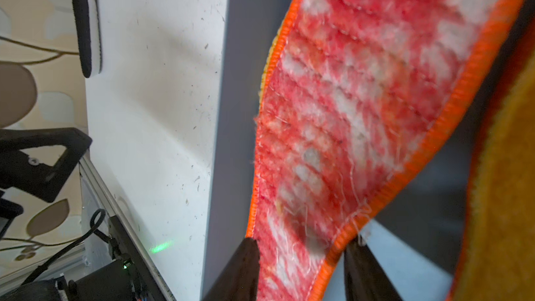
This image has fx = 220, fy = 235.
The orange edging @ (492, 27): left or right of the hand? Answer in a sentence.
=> Relative to the end effector, the orange edging @ (492, 27) falls on the right.
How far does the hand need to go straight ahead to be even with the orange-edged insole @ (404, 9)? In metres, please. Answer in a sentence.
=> Projected onto the approach axis, the distance from the fingertips to the orange-edged insole @ (404, 9) comes to 0.017 metres.
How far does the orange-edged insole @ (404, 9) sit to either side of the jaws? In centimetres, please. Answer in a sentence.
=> The lateral move that lines the hand up with the orange-edged insole @ (404, 9) is 3.4 centimetres right.
